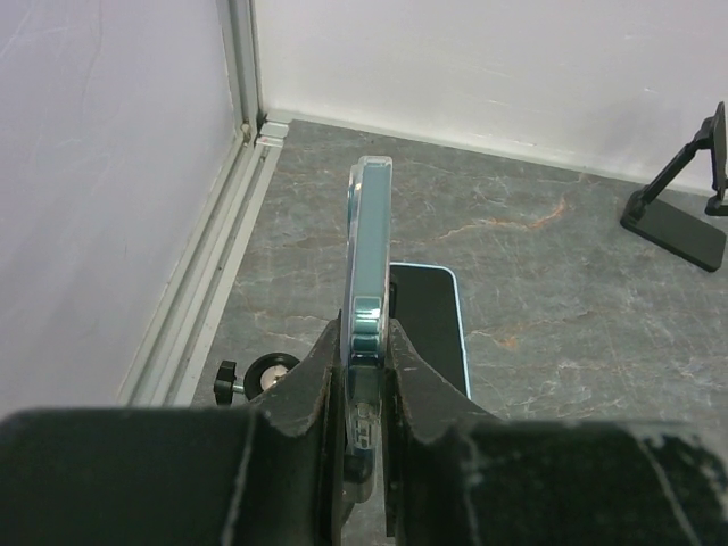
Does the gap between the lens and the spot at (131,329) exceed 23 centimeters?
Yes.
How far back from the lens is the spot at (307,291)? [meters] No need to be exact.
0.42 meters.
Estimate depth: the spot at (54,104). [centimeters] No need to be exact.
26 centimeters.
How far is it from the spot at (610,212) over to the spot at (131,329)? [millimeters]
534 millimeters.
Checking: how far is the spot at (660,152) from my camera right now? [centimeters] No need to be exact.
57 centimeters.
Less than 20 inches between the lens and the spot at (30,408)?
Yes.
